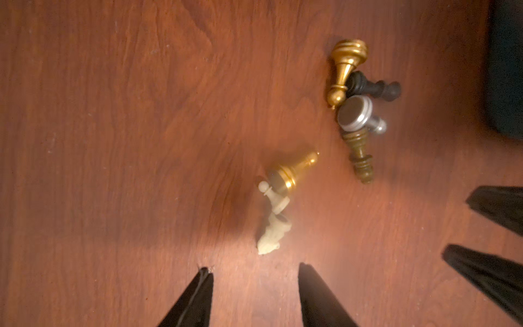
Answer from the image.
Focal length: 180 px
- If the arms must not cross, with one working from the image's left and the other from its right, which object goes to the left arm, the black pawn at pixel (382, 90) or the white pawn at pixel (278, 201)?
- the white pawn
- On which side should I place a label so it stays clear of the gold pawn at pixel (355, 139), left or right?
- left
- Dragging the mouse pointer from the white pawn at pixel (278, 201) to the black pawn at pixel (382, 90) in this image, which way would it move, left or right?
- right
